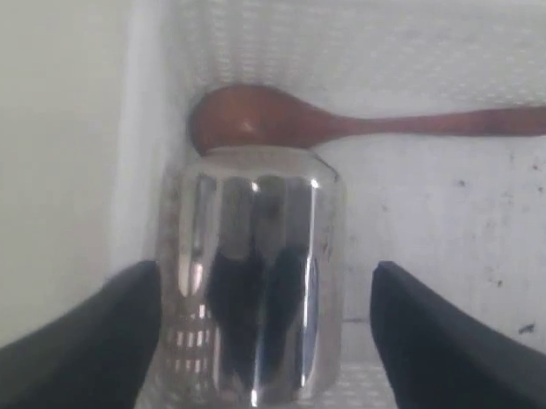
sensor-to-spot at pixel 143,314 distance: 0.104m
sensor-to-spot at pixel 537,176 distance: 0.226m
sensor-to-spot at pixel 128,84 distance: 0.206m
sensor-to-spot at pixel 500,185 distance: 0.223m
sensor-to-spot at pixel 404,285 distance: 0.099m
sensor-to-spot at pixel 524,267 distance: 0.224m
